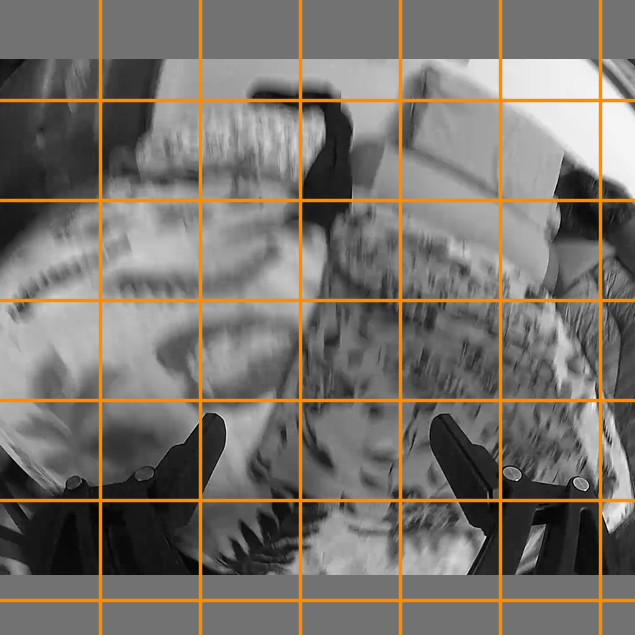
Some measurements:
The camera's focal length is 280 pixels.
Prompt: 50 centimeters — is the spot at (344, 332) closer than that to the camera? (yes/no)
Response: Yes

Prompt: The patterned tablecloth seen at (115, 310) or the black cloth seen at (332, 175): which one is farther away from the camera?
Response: black cloth

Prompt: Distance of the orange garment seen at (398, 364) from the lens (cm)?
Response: 27.9

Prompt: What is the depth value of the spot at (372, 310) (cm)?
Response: 33.5

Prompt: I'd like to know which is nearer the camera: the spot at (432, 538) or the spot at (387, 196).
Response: spot at (432, 538)

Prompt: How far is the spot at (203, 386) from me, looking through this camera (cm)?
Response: 20.8

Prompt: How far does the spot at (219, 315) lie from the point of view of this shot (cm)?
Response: 27.1

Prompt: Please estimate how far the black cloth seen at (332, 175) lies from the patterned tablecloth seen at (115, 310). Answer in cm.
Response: 47.7

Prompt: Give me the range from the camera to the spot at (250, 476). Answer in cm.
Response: 16.8

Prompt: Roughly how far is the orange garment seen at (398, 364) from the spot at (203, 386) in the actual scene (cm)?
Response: 19.3

